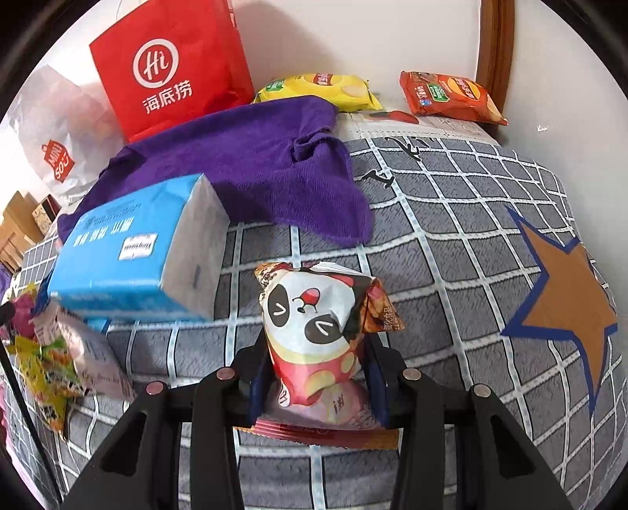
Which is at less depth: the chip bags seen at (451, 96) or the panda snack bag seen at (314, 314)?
panda snack bag
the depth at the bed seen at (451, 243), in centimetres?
15.3
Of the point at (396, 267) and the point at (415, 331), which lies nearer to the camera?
point at (415, 331)
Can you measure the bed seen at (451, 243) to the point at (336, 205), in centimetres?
8.6
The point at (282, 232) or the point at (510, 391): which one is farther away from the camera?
point at (282, 232)
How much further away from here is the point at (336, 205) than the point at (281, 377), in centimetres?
8.4
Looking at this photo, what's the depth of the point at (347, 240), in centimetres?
16.1
